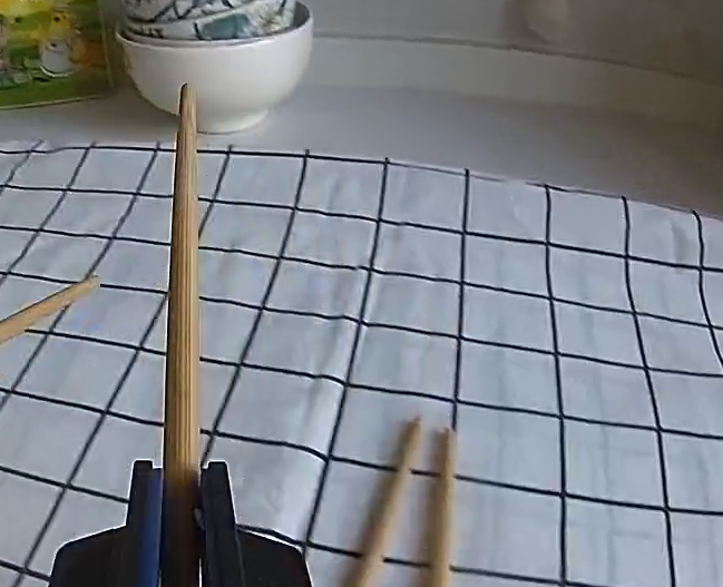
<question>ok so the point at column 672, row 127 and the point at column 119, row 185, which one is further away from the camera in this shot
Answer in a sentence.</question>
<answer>Of the point at column 672, row 127 and the point at column 119, row 185, the camera is farther from the point at column 672, row 127.</answer>
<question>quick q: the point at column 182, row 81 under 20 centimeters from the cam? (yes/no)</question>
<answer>no</answer>
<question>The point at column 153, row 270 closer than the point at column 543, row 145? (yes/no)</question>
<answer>yes</answer>
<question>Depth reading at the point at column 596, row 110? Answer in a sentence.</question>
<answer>Seen from the camera, the point at column 596, row 110 lies at a depth of 53.0 centimeters.</answer>
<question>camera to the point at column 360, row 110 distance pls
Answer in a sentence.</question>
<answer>From where the picture was taken, the point at column 360, row 110 is about 49.9 centimeters away.</answer>
